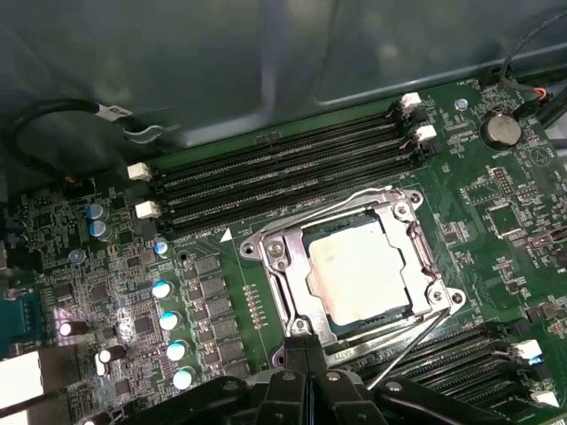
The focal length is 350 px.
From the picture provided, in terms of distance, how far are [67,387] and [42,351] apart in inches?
1.12

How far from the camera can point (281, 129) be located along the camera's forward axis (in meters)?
0.197

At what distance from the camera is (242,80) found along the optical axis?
6.21 inches

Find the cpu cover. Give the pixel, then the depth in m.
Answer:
(275, 257), 0.172 m

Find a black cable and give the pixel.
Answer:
(55, 107)

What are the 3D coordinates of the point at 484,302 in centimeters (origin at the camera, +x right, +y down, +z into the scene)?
(10.4, 4.4, 18.0)

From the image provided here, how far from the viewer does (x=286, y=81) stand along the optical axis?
0.166 meters

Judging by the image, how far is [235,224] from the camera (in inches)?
7.17

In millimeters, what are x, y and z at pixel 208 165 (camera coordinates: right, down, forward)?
(-39, -27, 186)

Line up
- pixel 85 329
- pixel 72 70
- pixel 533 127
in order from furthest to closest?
pixel 533 127
pixel 85 329
pixel 72 70

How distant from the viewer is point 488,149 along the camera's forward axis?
0.204m

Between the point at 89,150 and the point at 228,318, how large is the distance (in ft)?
0.339

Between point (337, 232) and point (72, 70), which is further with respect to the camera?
point (337, 232)

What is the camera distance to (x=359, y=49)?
15.9 centimetres

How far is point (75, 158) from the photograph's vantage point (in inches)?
6.60

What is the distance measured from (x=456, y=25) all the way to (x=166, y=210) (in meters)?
0.164

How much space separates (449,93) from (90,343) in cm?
23.9

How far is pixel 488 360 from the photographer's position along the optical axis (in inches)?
6.61

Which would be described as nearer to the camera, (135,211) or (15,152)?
(15,152)
